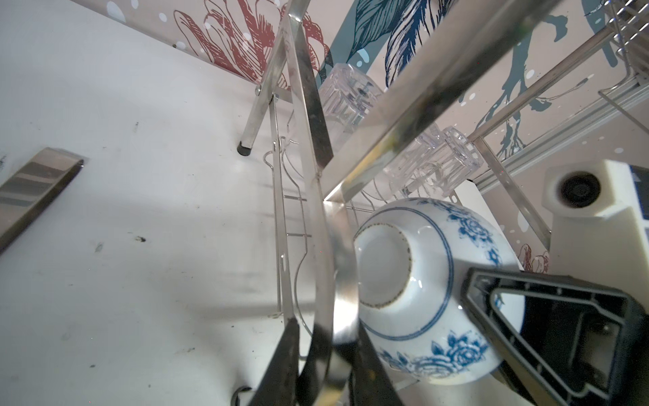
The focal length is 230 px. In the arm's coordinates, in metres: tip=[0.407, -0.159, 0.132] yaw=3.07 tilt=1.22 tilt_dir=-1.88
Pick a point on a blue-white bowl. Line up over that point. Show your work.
Blue-white bowl: at (422, 240)
Spot straight below the gripper: (321, 330)
Error right in the picture ≈ 0.053 m
Error up in the picture ≈ 0.043 m
Picture right, in the arm's axes = (cos(yaw), sin(yaw)) = (cos(3.07), sin(3.07)) = (-0.997, 0.072)
Picture up, in the arm's axes = (-sin(yaw), cos(yaw)) = (-0.072, -0.997)
Move = error right × picture right + error up × picture up = 0.053 × (-0.997, 0.072) + 0.043 × (-0.072, -0.997) = (-0.056, -0.039) m
Target = tip + move = (0.407, -0.159) + (-0.056, -0.039) = (0.351, -0.198) m
Length of the move = √((-0.056)² + (-0.039)²) = 0.068 m
Already lined up (within 0.02 m)? 0.068 ≥ 0.02, so no
